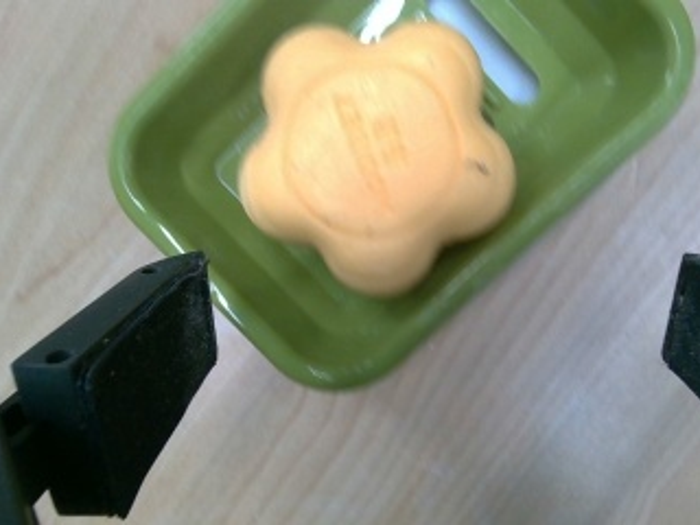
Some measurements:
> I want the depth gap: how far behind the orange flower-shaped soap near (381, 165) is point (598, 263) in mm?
44
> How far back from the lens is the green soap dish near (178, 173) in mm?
133
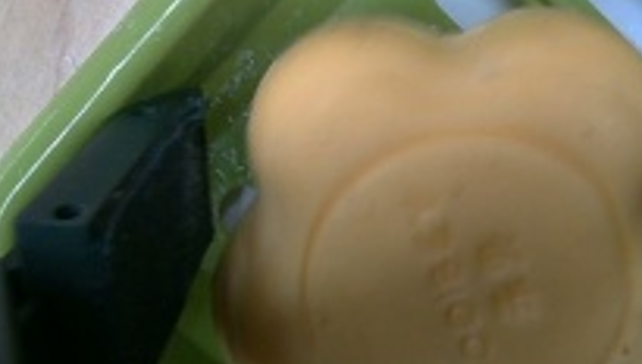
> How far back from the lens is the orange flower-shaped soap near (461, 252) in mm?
67
